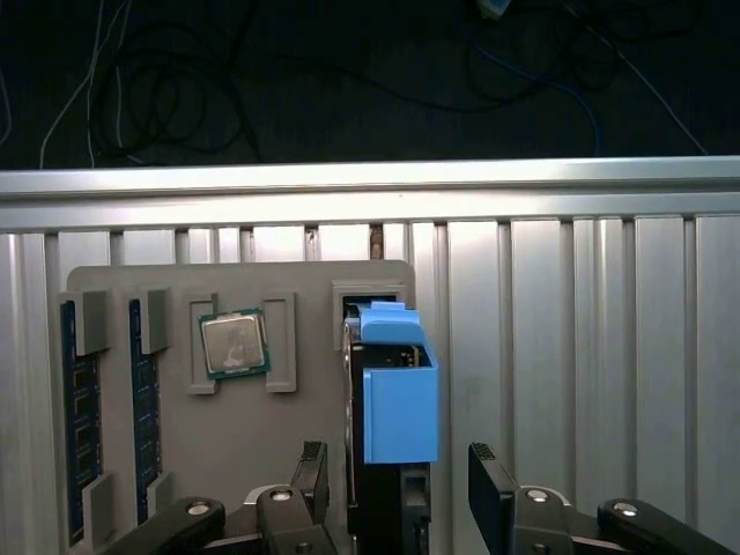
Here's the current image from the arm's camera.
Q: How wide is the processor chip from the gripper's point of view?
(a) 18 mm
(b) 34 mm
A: (b)
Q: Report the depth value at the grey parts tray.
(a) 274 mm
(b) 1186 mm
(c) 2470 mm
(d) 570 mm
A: (a)
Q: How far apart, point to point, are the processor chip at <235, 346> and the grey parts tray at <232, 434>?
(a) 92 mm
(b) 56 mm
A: (b)
